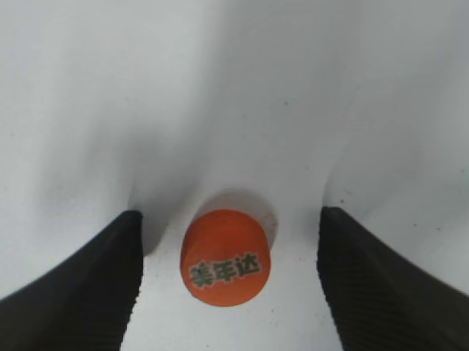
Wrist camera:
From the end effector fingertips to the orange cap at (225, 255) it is 1.7 cm.
